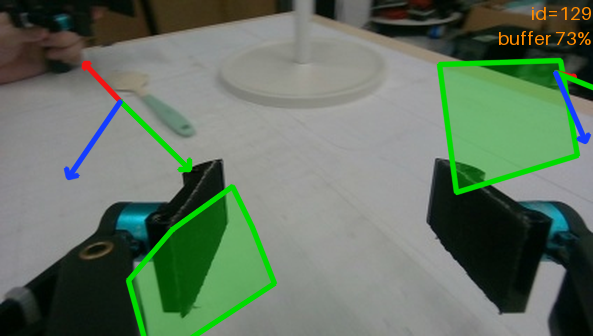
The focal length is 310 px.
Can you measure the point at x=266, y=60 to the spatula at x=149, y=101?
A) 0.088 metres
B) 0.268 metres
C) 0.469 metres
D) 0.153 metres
D
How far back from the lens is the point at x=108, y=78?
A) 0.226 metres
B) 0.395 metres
B
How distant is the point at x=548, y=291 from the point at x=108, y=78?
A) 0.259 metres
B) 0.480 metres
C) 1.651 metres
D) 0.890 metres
B
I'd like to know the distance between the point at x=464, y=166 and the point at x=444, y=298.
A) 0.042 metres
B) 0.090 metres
B
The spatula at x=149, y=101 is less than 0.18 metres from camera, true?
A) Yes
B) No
B
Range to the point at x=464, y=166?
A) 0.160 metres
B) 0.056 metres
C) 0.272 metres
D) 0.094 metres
D
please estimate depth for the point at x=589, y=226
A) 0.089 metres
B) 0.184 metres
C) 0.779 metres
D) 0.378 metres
B
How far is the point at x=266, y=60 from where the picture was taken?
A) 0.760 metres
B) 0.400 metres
B
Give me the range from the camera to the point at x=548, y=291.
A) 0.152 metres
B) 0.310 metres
A
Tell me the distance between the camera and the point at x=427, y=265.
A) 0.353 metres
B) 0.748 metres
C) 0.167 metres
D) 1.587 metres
C
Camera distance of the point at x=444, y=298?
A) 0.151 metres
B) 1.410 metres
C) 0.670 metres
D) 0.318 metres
A
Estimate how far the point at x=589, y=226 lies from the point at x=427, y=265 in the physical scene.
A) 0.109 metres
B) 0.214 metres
A
